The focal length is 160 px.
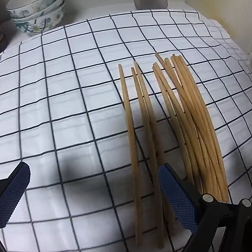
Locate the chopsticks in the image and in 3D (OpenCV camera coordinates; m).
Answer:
(178,116), at (0.069, -0.011, 0.202)

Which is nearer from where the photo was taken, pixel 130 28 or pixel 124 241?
pixel 124 241

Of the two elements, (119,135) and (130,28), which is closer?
(119,135)

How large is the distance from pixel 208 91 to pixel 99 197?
22.0 cm

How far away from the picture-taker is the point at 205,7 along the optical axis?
0.35 metres

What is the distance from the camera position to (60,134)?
0.588 ft

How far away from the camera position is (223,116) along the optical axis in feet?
0.70

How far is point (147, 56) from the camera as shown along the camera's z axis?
24.9cm

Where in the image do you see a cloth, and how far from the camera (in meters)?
(32, 111), 0.187 meters

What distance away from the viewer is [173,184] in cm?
9.4

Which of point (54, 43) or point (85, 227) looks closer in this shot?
point (85, 227)

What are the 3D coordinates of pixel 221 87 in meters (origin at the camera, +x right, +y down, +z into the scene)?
(0.169, -0.063, 0.237)

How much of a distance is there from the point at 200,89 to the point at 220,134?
0.08 meters

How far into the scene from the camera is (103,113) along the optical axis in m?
0.20

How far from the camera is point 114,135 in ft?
0.61

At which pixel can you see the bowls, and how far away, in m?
(37, 9), 0.188 m

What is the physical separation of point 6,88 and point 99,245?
259mm

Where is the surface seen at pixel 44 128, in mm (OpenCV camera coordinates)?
(-100, 4, 180)

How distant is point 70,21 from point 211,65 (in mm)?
315

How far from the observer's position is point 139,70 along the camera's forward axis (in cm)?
22.8
